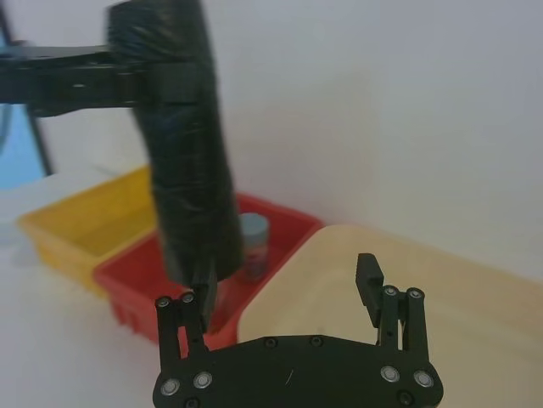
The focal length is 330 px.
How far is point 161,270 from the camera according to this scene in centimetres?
44.3

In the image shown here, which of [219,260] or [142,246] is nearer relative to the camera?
[219,260]

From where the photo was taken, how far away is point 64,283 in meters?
0.43

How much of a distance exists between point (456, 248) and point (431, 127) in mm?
148

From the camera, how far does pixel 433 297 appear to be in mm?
411

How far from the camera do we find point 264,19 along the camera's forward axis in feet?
1.33

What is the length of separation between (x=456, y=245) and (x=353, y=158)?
159 mm

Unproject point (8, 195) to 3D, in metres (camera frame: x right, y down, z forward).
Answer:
(-0.508, -0.017, 0.634)

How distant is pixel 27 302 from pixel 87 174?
38.3 cm

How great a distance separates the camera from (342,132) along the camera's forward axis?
0.41 m

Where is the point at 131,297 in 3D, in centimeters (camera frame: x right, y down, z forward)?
(-14.0, 9.3, 32.8)

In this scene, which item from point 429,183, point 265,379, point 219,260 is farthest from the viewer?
point 429,183

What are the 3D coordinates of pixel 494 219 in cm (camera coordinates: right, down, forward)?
(23.8, 1.7, 35.6)

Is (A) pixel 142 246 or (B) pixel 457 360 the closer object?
(B) pixel 457 360

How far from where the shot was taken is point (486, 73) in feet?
0.99

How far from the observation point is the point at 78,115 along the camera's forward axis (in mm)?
732

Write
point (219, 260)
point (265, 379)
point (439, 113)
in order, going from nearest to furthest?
point (265, 379) → point (219, 260) → point (439, 113)

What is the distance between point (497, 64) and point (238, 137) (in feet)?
1.08

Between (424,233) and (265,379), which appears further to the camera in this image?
(424,233)

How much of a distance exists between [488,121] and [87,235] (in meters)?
0.56

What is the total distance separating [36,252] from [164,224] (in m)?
0.38

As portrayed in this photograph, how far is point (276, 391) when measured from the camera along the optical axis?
9.8 cm

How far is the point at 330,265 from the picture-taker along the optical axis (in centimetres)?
45.6
